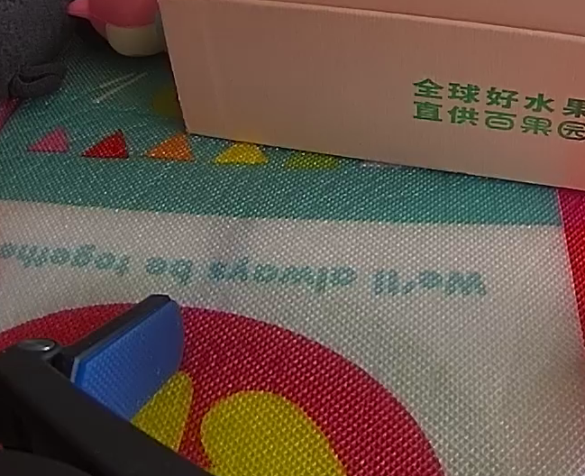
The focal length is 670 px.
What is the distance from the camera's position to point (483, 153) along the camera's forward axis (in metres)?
0.182

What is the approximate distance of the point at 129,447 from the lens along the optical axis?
72 millimetres

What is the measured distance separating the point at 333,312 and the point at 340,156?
0.058 meters

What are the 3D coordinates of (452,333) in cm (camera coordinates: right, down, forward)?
(3.7, 2.3, 15.5)

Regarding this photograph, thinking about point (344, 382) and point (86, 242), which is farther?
point (86, 242)

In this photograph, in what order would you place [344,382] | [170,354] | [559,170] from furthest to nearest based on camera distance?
[559,170]
[344,382]
[170,354]

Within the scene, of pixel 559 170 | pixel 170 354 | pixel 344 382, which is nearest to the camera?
pixel 170 354

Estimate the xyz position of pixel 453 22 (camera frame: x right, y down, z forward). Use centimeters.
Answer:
(3.9, -5.3, 15.7)

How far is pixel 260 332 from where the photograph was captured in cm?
16.2

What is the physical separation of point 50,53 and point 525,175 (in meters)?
0.180

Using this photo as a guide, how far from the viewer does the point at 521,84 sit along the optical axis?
0.162m

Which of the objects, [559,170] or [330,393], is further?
[559,170]

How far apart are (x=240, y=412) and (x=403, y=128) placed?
3.57 inches

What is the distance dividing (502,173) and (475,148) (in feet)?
0.038

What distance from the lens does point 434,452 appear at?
13.4 centimetres

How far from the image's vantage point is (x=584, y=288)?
0.159 m

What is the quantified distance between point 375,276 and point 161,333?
6.6 centimetres

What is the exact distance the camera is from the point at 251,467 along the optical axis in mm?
137

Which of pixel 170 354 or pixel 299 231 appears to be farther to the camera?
pixel 299 231

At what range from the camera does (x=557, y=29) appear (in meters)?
0.149

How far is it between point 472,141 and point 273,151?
0.207 feet

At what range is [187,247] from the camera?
0.184m

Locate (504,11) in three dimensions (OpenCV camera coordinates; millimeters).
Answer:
(51, -55, 151)
